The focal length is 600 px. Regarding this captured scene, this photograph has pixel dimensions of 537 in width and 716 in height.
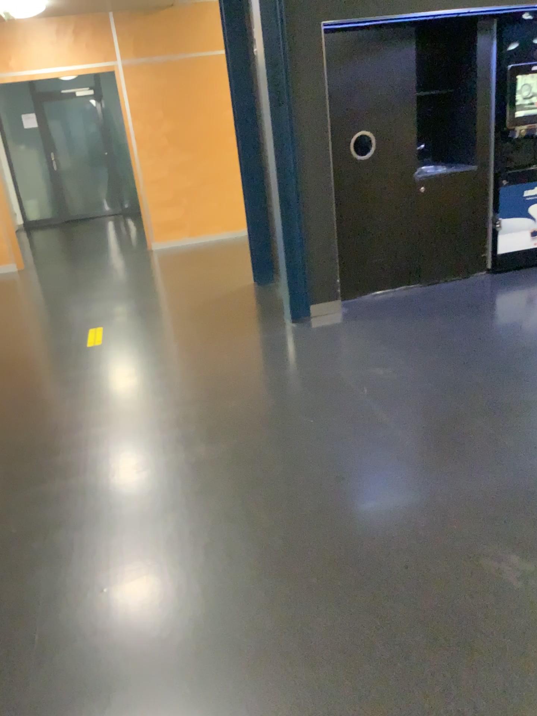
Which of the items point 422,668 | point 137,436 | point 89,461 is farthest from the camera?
point 137,436

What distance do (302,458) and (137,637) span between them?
1056mm

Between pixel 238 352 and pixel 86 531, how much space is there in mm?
1754

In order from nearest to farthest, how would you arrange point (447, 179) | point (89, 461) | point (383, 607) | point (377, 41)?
point (383, 607) < point (89, 461) < point (377, 41) < point (447, 179)

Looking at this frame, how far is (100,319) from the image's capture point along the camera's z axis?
15.8 feet

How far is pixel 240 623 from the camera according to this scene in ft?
5.92

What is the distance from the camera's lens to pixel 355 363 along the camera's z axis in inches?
137

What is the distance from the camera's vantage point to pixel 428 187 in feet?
14.7

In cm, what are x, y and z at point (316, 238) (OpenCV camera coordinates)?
(34, -78, 416)

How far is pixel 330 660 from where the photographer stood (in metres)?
1.65

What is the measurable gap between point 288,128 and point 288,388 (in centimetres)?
177

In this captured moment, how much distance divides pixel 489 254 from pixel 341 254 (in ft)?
4.01

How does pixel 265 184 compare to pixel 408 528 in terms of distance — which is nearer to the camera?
pixel 408 528

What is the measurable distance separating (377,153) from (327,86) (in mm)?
627

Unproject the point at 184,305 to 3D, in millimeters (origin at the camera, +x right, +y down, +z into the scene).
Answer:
(-675, -370, 4898)

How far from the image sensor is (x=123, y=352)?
13.3 ft

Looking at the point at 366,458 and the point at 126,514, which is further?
the point at 366,458

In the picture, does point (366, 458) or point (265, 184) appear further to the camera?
point (265, 184)

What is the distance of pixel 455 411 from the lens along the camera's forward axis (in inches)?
111

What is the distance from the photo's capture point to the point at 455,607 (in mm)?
1768

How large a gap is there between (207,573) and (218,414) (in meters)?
1.15

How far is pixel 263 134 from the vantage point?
3.89 m

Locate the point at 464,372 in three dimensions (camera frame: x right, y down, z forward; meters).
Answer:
(1.05, 0.12, 3.19)
